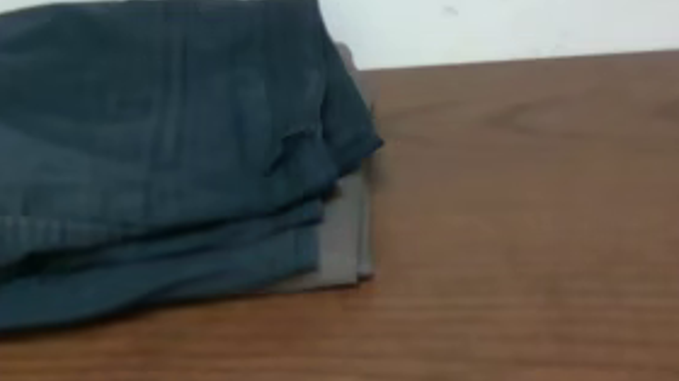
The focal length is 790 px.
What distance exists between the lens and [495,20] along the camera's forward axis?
0.58 metres

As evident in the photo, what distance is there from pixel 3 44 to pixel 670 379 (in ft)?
1.41

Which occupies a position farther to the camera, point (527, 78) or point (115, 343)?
point (527, 78)

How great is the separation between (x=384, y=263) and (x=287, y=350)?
0.245 ft

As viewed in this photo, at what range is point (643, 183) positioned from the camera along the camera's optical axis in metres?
0.44

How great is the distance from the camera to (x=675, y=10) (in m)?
0.56

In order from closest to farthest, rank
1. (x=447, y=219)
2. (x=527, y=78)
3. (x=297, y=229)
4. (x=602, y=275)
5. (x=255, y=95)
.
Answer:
1. (x=602, y=275)
2. (x=297, y=229)
3. (x=447, y=219)
4. (x=255, y=95)
5. (x=527, y=78)

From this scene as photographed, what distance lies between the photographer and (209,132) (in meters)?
0.44

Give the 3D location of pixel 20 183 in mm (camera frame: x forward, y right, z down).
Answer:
(393, -155, -4)

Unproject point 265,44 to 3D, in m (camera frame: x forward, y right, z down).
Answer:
(0.506, -0.046, -0.093)

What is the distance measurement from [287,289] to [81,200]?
0.355 feet

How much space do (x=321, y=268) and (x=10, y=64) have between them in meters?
0.24

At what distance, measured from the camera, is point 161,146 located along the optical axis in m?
0.43

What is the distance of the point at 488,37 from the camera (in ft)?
1.92

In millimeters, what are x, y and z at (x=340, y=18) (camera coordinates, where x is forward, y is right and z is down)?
(583, 2, -127)

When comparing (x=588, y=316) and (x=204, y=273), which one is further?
(x=204, y=273)

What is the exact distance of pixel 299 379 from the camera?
343 mm

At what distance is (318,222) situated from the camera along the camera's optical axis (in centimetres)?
40.6

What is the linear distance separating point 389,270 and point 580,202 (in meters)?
0.12

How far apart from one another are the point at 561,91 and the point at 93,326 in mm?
345

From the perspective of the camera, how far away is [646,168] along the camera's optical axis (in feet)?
1.49

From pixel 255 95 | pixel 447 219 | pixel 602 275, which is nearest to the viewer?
pixel 602 275

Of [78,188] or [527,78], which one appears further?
[527,78]
